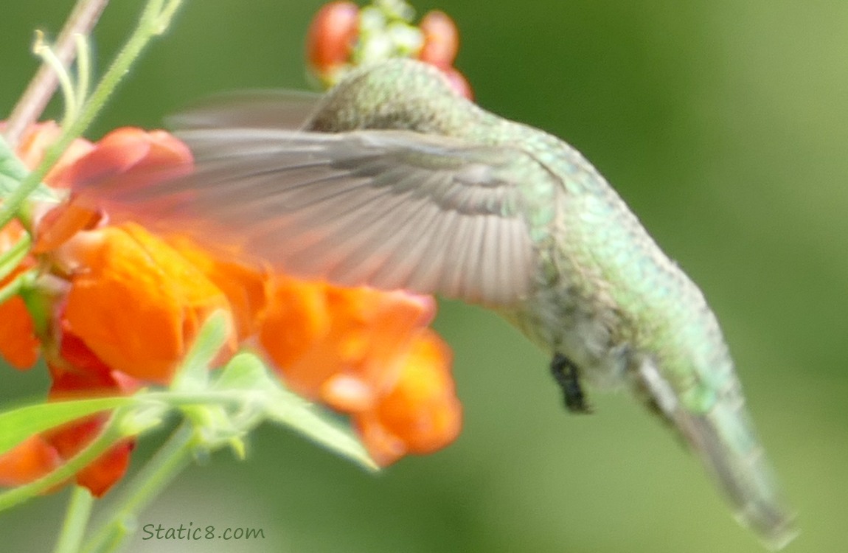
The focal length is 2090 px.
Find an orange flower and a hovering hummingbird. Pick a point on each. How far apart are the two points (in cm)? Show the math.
Orange flower: at (366, 362), depth ≈ 23.5 cm
Hovering hummingbird: at (473, 242), depth ≈ 25.4 cm
Difference in the image plane ≈ 1.9 cm
Depth difference = 25.4 − 23.5 = 1.9 cm
Distance = √(difference in the image plane² + depth difference²) = √(1.9² + 1.9²) = 2.7 cm
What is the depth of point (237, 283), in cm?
22.1
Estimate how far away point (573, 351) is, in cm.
27.1
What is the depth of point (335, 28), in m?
0.251
